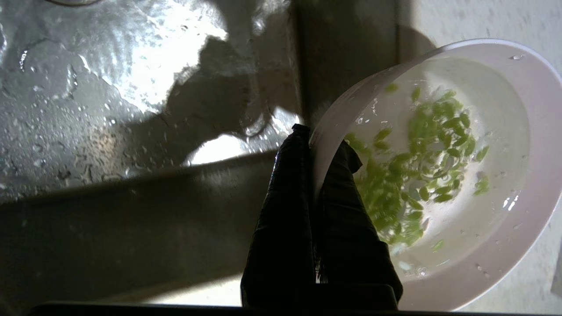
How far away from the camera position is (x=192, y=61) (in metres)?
0.180

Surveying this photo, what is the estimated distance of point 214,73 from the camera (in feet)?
0.609

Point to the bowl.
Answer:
(461, 175)

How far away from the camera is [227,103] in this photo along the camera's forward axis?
19.5cm

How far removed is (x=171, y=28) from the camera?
0.581 ft

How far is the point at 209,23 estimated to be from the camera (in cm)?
17.3

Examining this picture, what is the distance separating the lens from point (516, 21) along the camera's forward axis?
0.607 feet

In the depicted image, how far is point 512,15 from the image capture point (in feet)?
0.598

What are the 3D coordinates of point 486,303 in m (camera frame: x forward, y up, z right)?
(0.288, -0.144, 0.207)

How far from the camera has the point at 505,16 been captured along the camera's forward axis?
181mm
